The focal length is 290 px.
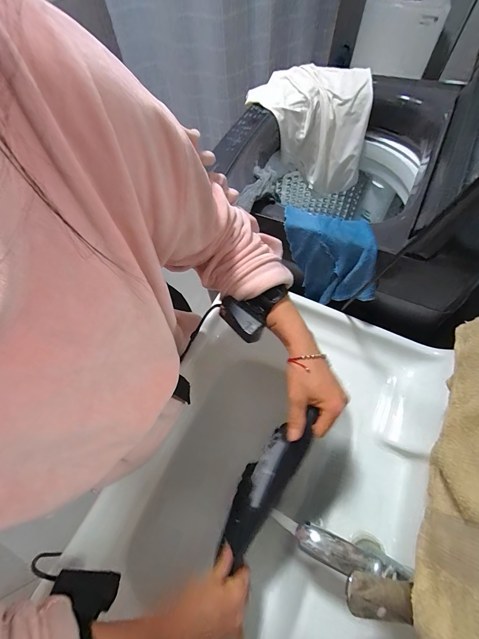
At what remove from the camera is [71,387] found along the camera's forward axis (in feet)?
0.826

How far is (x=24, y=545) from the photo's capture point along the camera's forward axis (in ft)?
1.480

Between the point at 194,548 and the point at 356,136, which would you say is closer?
the point at 194,548

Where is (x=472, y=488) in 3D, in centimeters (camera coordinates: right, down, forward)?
(20.3, 14.7, 24.9)

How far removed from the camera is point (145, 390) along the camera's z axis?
0.349 m

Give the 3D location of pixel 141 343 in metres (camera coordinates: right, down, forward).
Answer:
(-0.109, 0.026, 0.317)

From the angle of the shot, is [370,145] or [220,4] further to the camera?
[220,4]

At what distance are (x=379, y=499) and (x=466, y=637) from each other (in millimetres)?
279

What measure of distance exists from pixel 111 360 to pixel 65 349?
0.056 metres

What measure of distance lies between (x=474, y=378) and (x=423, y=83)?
0.755 metres

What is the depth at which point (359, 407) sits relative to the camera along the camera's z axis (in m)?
0.537

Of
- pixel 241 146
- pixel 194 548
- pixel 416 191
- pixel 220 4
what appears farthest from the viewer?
pixel 220 4

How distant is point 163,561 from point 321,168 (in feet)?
3.264

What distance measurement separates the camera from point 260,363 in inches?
22.77

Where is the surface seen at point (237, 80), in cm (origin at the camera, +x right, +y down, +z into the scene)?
(-0.7, -94.7, 113.1)

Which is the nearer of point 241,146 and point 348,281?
point 348,281

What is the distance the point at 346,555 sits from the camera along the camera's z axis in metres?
0.348

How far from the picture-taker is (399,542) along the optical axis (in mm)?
431

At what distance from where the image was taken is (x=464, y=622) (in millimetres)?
210

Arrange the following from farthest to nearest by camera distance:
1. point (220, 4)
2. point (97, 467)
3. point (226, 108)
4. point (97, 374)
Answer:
point (226, 108), point (220, 4), point (97, 467), point (97, 374)

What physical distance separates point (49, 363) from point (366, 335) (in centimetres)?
51.2

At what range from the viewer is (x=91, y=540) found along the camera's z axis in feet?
1.601

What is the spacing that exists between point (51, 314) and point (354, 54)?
2454 mm
